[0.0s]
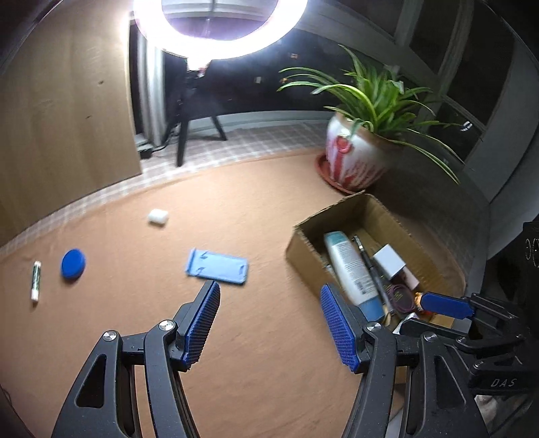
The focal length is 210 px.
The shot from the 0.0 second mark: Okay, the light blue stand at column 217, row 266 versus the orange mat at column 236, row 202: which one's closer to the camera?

light blue stand

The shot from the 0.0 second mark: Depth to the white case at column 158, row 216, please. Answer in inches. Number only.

11.2

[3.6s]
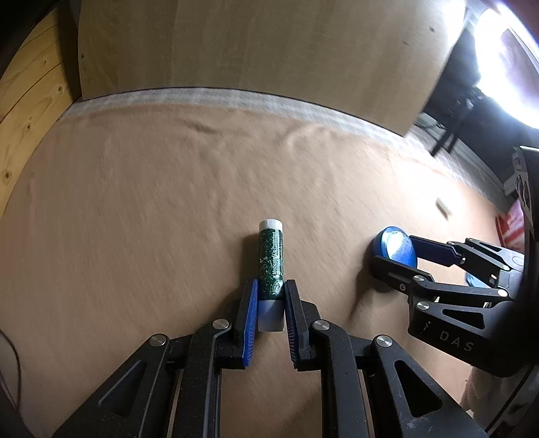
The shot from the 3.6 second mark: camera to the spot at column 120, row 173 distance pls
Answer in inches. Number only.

5.6

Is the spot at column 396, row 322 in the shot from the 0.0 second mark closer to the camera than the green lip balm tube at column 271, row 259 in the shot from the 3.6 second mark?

No

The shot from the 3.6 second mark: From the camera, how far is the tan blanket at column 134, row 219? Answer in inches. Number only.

5.1

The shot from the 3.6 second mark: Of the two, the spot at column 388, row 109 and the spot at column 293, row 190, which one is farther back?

spot at column 388, row 109

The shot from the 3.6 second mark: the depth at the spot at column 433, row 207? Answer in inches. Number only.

8.3

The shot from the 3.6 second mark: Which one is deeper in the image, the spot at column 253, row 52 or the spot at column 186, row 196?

spot at column 253, row 52

